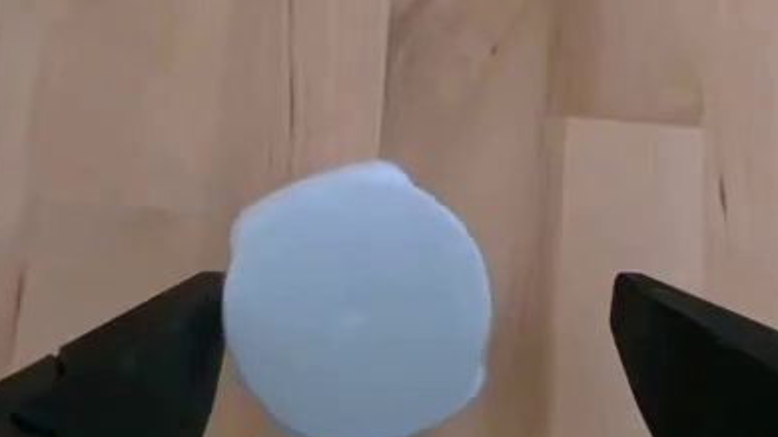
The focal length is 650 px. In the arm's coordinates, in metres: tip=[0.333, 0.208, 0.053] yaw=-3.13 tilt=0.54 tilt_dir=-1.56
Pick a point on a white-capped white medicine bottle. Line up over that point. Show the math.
White-capped white medicine bottle: pixel (356, 304)
Spot straight below the gripper: (429, 292)
Offset right in the image: about -0.012 m
Offset up in the image: about -0.002 m
Image right, in the arm's axes = (cos(yaw), sin(yaw)) = (cos(-3.13), sin(-3.13)) = (-1.000, -0.012)
Image up, in the arm's axes = (-sin(yaw), cos(yaw)) = (0.012, -1.000)
Move = offset right * image right + offset up * image up = -0.012 * (-1.000, -0.012) + (-0.002) * (0.012, -1.000) = (0.012, 0.002) m
Goal = tip + move = (0.333, 0.208) + (0.012, 0.002) = (0.345, 0.210) m
Distance to move = sqrt(0.012^2 + 0.002^2) = 0.012 m
Lined up before the move (within 0.02 m)? 0.012 < 0.02, so yes
